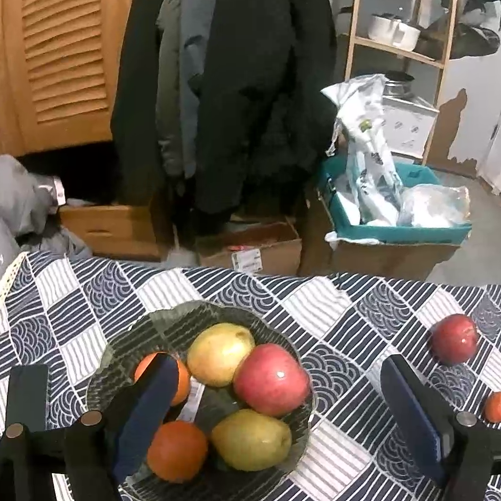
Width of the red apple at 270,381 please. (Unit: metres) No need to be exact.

0.07 m

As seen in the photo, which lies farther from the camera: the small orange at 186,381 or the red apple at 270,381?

the small orange

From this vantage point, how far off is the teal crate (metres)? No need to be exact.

0.78 m

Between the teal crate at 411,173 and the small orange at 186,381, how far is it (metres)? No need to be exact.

0.80 m

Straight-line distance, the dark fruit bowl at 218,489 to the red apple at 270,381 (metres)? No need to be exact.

0.14 m

